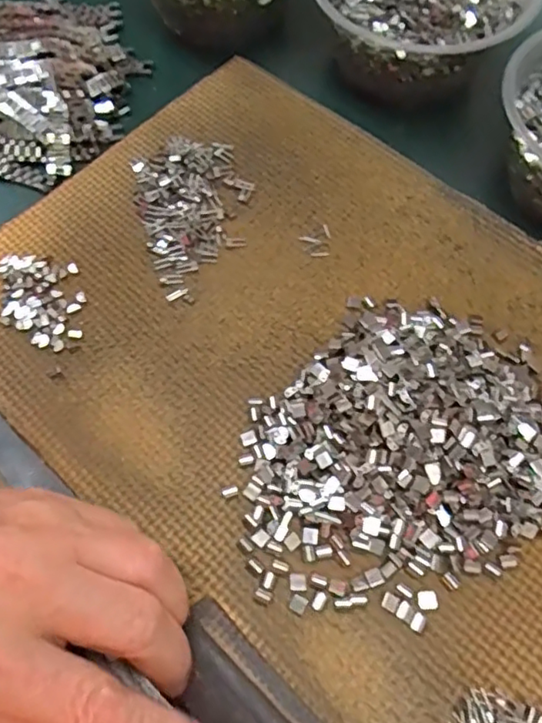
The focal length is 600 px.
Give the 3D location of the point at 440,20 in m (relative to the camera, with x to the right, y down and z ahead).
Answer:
(0.097, -0.195, 0.332)

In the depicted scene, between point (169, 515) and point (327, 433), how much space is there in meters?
0.08

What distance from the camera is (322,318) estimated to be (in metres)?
0.31

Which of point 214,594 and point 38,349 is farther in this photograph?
point 38,349

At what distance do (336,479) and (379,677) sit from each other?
77 mm

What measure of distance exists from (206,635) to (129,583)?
0.195ft

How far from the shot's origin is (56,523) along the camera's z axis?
214 mm

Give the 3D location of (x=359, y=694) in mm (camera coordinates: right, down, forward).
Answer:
(34, 130, 249)

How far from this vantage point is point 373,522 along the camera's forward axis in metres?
0.27

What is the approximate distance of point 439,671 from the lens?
0.25 meters

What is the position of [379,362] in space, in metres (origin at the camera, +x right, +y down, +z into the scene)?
(0.051, 0.000, 0.285)

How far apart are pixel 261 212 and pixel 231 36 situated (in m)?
0.15

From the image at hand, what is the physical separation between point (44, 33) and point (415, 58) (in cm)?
23.7

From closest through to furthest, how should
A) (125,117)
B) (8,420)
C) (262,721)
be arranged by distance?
1. (262,721)
2. (8,420)
3. (125,117)

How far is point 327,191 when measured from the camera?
34.7cm

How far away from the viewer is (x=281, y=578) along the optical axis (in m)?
0.26

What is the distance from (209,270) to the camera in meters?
0.32

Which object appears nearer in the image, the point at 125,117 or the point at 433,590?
the point at 433,590

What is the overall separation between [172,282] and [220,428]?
0.09m

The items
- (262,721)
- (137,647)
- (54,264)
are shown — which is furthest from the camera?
(54,264)

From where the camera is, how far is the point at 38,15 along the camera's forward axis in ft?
1.23

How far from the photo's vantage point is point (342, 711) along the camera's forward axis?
0.807ft

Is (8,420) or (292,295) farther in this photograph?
(292,295)
